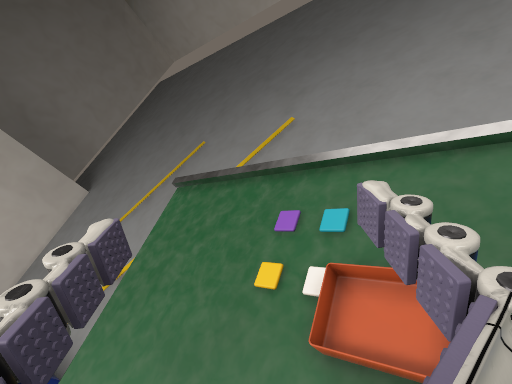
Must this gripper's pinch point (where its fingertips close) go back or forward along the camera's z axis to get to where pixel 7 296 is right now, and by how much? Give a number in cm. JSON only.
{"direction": "back", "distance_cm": 5.2}

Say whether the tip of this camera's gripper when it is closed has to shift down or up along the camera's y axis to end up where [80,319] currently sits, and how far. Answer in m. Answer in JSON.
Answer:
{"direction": "down", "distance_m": 0.033}

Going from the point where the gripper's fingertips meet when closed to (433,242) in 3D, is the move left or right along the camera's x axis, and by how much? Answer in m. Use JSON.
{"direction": "right", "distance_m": 0.063}

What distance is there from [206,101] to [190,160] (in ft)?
4.569

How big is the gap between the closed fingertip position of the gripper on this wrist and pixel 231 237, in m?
0.658

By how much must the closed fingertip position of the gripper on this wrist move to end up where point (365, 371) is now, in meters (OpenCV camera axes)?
(0.170, 0.251, 0.290)

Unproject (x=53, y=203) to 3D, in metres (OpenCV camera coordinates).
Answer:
(-2.954, 0.168, 4.337)

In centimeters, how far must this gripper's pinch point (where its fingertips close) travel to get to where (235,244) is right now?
63.4

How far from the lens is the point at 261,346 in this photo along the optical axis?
1.816 ft

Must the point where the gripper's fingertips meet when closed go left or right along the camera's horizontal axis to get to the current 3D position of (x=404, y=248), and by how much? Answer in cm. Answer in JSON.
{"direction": "right", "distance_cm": 5.9}

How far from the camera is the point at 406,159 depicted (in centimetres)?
64.1

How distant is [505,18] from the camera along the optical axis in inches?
78.85

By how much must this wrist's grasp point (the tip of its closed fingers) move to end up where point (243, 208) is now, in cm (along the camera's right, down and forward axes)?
(-2.8, 3.3, 69.8)

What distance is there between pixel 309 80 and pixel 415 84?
1.142 meters

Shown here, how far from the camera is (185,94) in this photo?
17.164 ft

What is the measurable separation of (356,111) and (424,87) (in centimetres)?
46.0

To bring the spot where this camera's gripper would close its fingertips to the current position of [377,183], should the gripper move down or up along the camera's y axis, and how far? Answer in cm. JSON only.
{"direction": "up", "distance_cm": 1.8}

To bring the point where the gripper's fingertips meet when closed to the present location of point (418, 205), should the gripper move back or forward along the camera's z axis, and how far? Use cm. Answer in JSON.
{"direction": "back", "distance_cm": 3.6}

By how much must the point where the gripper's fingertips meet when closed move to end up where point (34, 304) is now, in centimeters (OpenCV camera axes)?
(-6.2, 2.1, -5.5)

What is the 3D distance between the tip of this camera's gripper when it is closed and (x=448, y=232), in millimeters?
88
